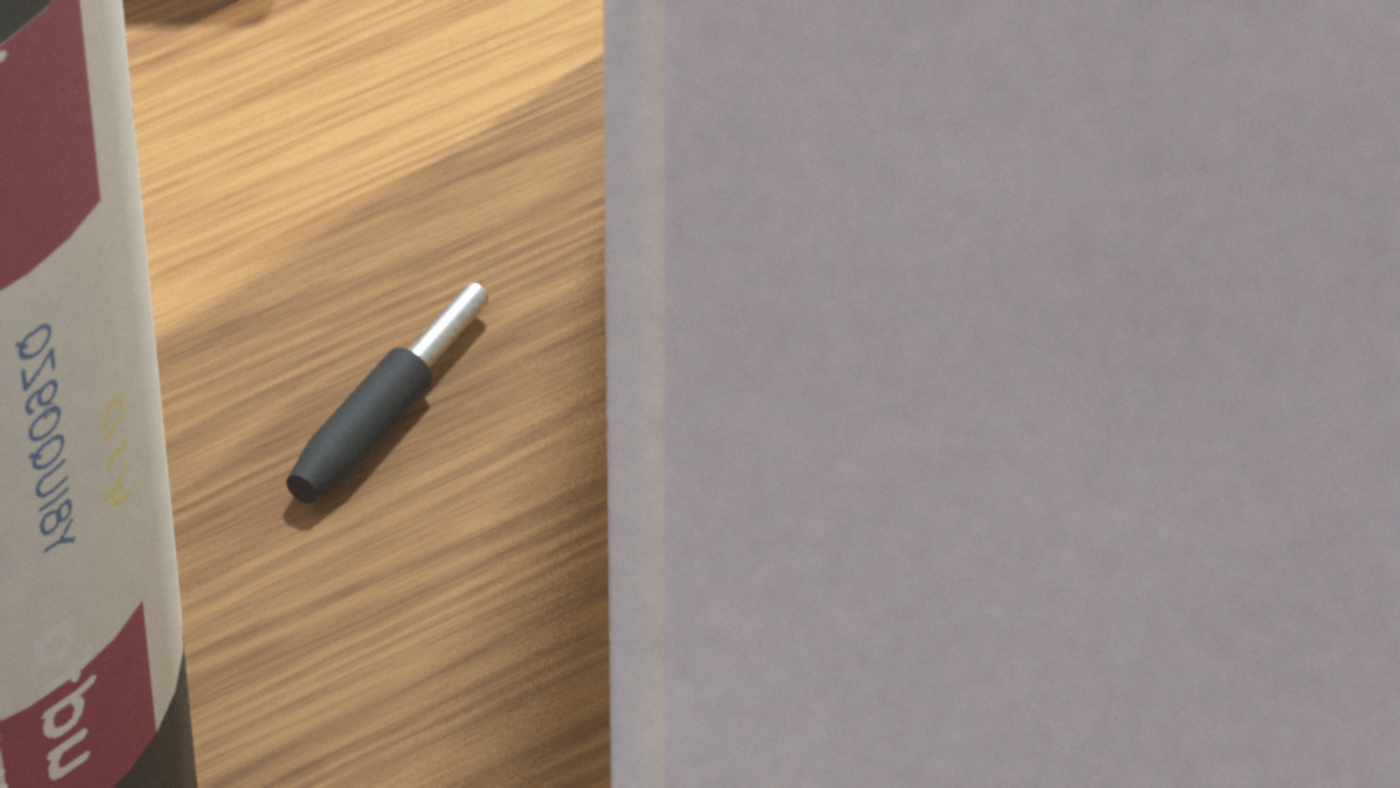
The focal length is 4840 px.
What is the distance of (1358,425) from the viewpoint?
1.168 feet

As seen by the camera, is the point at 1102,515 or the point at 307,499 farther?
the point at 307,499

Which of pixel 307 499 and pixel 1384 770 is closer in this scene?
pixel 1384 770

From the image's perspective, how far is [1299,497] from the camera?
14.22 inches

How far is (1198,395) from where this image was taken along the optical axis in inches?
13.95

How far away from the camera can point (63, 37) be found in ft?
1.579

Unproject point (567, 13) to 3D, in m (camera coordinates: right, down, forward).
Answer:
(-0.020, -0.056, 0.716)

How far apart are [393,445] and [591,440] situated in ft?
0.087

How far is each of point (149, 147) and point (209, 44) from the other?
0.025 metres

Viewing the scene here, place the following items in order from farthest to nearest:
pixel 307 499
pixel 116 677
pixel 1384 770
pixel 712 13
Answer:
pixel 307 499 → pixel 116 677 → pixel 1384 770 → pixel 712 13

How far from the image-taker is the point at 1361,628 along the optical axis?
371 mm

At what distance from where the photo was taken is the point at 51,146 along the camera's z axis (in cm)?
48.6

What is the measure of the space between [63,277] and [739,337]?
0.532 ft

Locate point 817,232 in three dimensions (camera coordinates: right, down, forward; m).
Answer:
(0.008, -0.011, 0.344)

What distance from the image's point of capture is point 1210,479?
360mm

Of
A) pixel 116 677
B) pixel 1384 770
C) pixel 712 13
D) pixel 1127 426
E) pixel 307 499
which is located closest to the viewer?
pixel 712 13

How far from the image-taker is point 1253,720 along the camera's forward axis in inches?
14.87

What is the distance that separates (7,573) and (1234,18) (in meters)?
0.218

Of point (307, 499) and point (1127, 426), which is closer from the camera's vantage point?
point (1127, 426)

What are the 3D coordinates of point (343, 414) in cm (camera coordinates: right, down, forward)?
(-4.7, 0.3, 64.2)

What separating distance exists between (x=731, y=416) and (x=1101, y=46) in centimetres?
4.3

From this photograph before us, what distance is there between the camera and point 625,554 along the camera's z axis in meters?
0.371

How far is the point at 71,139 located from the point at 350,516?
0.155 metres
